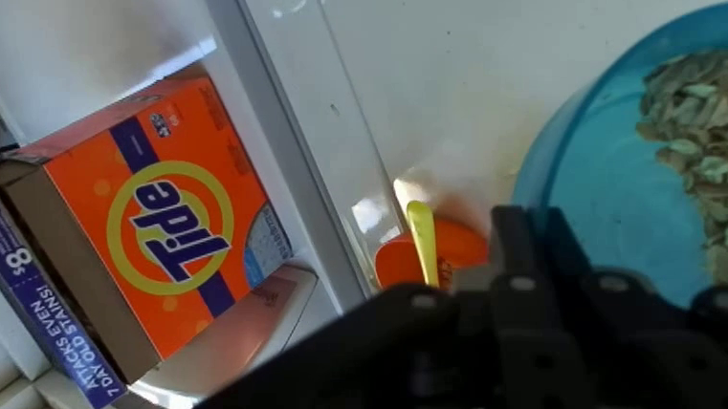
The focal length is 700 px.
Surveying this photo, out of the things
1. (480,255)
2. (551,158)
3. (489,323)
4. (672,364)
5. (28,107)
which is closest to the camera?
(672,364)

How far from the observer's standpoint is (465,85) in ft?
1.592

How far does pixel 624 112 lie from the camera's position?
184 mm

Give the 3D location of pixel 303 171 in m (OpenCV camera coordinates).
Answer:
(-0.061, -0.034, 0.726)

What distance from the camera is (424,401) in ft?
0.407

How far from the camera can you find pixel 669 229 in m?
0.189

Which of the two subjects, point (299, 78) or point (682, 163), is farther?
point (299, 78)

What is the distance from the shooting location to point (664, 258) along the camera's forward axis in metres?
0.190

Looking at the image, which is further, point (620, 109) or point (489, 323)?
point (620, 109)

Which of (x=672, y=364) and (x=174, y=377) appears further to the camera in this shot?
(x=174, y=377)

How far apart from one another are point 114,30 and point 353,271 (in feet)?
1.252

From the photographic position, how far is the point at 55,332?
621 mm

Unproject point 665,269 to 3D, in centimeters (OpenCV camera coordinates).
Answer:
(8.3, 1.8, 19.0)

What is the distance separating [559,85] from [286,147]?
1.117ft

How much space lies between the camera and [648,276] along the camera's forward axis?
190 mm

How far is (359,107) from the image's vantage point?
1.903ft

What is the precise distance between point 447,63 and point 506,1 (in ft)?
0.238

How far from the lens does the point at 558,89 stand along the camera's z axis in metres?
0.435

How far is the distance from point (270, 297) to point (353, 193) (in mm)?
196

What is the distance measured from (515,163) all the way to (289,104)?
0.881ft

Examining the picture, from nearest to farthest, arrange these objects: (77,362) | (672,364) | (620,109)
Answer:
(672,364) < (620,109) < (77,362)

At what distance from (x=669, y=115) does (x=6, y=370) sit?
4.861ft

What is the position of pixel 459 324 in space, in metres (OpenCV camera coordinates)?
(0.017, 0.021, 0.123)
